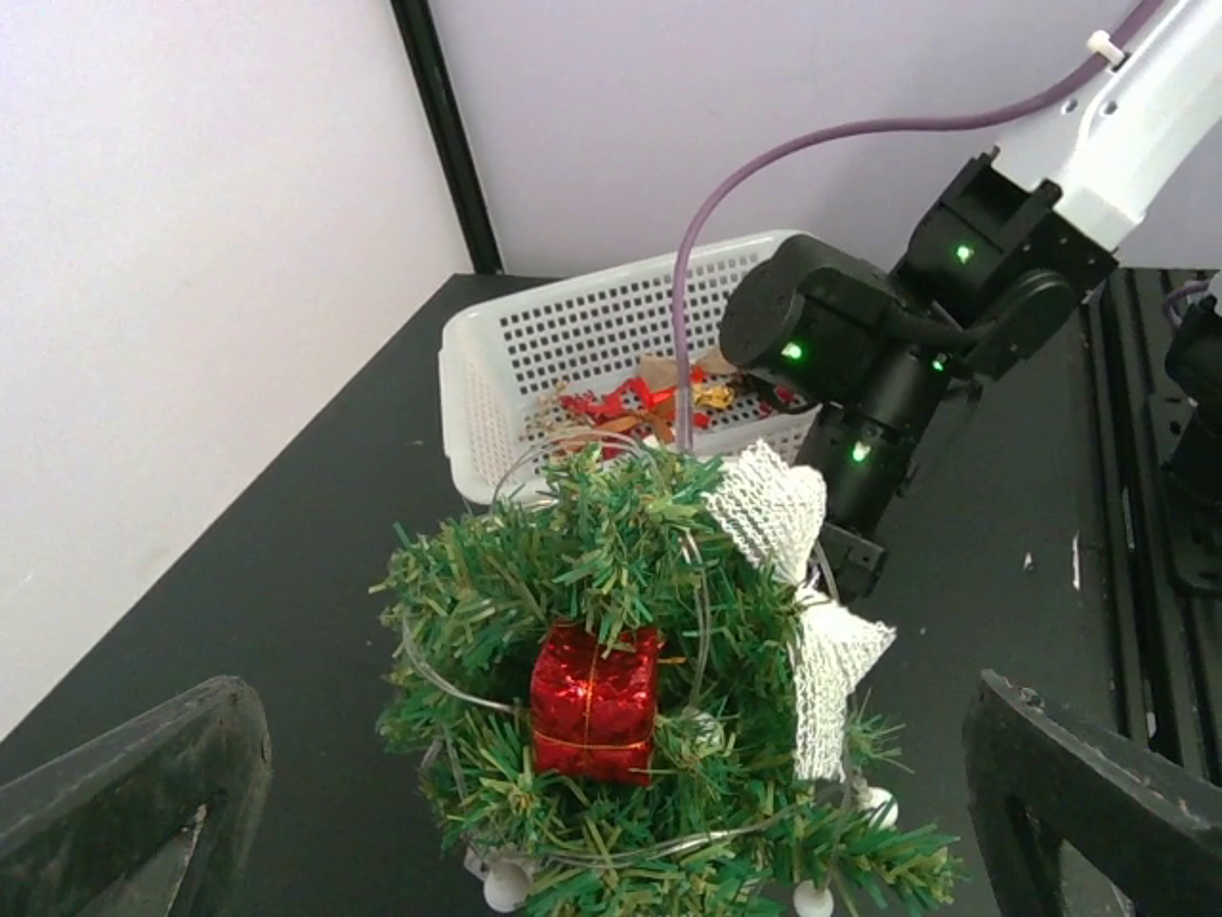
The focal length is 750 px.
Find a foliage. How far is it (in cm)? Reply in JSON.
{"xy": [596, 558], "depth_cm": 19.7}
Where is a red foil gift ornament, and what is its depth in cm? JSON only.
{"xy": [592, 696], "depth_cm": 21.2}
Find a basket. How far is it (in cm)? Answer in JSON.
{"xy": [579, 333], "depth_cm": 70.7}
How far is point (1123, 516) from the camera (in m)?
0.53
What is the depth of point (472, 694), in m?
0.24
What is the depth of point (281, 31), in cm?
68.7
